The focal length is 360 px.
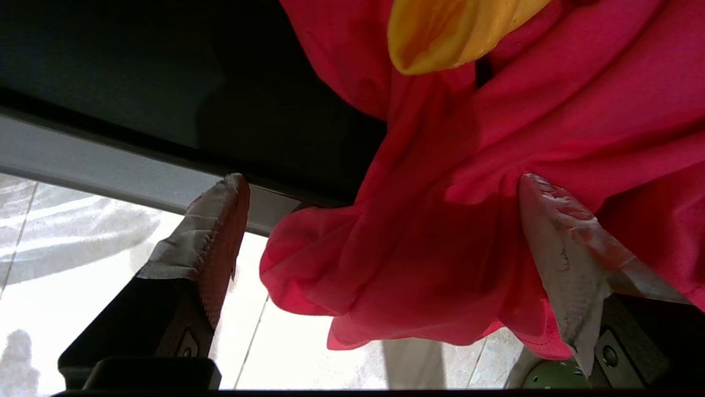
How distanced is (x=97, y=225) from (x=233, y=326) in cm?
23.6

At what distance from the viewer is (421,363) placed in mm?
542

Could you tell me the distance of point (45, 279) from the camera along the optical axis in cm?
48.5

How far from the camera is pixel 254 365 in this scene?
52.0 centimetres

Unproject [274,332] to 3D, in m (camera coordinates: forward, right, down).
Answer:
(0.519, -0.118, 0.196)

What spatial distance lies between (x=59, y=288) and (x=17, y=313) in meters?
0.066

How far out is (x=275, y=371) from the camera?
0.523m

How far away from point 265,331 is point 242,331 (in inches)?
1.31

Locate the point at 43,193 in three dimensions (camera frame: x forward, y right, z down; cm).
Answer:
(47.6, -42.4, -0.8)

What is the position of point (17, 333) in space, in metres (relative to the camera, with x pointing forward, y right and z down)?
(0.488, -0.468, 0.187)

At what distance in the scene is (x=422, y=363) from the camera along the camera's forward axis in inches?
21.34

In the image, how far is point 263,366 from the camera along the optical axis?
0.521 meters

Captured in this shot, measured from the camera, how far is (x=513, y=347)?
55.5cm

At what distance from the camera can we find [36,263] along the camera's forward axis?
0.482 m

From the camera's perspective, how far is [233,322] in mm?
512

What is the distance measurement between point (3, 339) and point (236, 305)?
319 mm

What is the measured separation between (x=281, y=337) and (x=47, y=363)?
0.329m

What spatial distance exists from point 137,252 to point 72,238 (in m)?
0.089
